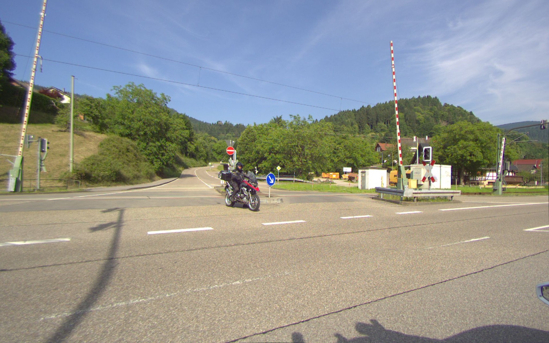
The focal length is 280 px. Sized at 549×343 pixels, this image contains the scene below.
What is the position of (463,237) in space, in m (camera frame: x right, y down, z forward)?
(4.45, 1.47, 6.70)

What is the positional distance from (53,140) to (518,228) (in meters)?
36.2

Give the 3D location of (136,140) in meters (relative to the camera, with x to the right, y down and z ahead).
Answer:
(-21.42, -4.85, 43.12)

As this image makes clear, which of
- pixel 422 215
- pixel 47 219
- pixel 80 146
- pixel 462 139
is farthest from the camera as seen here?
pixel 462 139

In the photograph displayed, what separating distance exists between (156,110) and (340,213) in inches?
1732

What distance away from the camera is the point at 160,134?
46.9 metres

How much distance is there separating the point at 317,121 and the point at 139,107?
98.2 feet

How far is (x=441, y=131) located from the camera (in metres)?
56.1

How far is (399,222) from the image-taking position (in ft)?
28.1

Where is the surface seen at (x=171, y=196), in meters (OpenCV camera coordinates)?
(-5.16, 1.08, 13.87)

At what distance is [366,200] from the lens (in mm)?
14892

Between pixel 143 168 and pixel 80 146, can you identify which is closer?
pixel 80 146

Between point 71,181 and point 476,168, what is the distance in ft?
214

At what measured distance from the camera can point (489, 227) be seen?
8128 mm

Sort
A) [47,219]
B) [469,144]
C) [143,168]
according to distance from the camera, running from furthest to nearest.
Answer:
[469,144]
[143,168]
[47,219]

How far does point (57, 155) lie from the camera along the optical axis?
2521 centimetres

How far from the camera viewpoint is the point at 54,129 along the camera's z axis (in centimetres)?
3217

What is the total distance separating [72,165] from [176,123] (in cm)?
2755

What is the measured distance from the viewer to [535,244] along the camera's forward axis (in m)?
6.33

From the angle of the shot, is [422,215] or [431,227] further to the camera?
[422,215]

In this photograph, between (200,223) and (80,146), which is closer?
(200,223)

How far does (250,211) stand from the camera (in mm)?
9980

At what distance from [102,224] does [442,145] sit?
2548 inches
